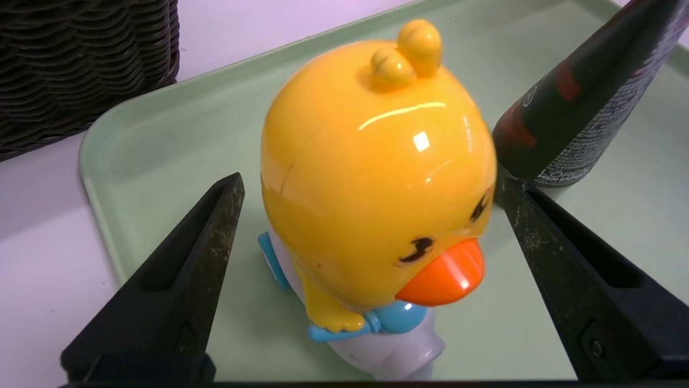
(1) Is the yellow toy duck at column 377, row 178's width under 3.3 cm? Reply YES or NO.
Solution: NO
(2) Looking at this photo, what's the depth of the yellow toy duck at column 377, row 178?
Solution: 5.7 cm
